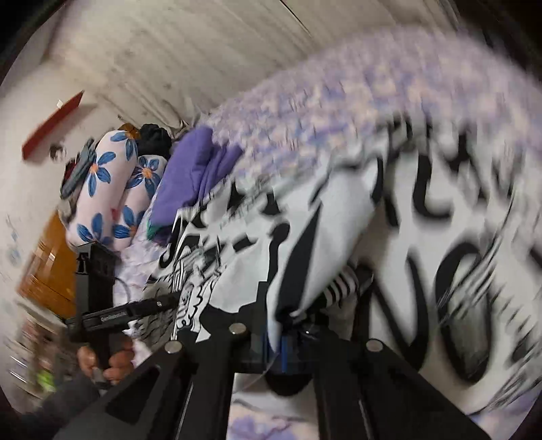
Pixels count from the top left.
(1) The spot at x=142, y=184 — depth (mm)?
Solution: 865
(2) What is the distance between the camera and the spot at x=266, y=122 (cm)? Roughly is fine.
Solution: 51
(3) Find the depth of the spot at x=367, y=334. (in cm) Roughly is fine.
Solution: 13
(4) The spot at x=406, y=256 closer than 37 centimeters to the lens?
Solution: yes
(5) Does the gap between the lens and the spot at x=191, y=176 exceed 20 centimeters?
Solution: yes
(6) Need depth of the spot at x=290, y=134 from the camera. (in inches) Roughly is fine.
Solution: 16
